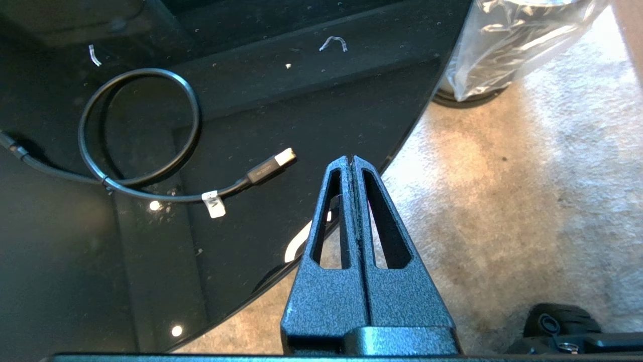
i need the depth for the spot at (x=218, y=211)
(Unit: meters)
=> approximately 0.246 m
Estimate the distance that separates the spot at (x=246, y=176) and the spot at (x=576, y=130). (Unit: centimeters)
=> approximately 69.0 cm
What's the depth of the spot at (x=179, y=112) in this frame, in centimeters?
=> approximately 25.8 cm
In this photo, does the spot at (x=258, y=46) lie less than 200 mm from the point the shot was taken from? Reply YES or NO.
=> NO
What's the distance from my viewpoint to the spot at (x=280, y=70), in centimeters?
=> approximately 25.4 cm
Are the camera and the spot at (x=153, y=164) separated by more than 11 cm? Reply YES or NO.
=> YES
